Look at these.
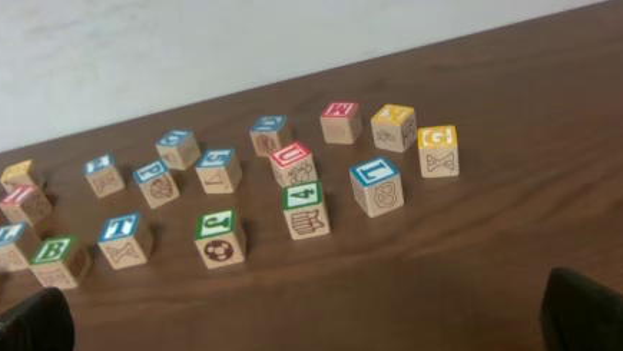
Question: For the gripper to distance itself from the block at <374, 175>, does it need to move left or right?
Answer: left

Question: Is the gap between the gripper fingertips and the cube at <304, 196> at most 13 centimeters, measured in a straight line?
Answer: no

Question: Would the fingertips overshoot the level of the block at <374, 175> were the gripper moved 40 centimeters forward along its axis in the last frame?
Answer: yes

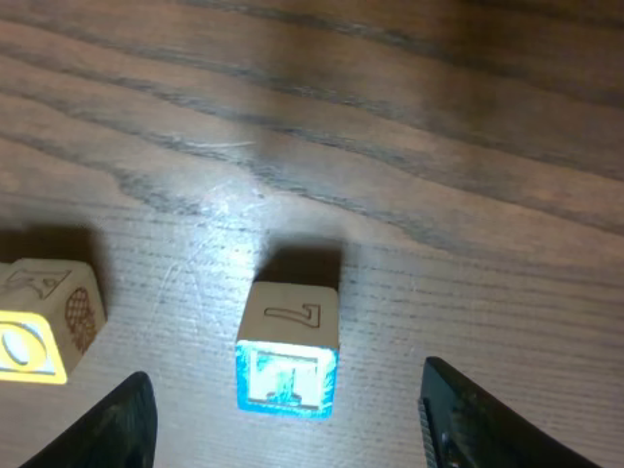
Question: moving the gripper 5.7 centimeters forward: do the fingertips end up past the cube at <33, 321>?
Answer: yes

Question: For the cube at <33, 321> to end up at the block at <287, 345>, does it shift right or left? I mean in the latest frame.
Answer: right

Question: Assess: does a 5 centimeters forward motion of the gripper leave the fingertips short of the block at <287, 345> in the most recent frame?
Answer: no

